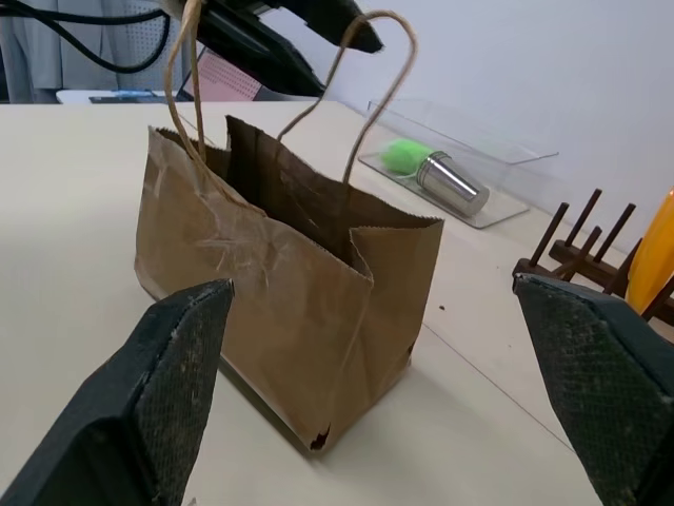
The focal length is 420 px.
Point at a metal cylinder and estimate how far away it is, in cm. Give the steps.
Position in the image: (443, 178)
Edges: (423, 161), (480, 209)
Size in pixels = √((480 - 423)² + (209 - 161)²) = 75 px
Actual size ≈ 10.1 cm
Depth = focal length × actual size / size in pixels = 420 × 10.1 / 75 = 56.6 cm
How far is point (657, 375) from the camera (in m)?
0.06
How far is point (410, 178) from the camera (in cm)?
59.4
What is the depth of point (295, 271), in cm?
20.0
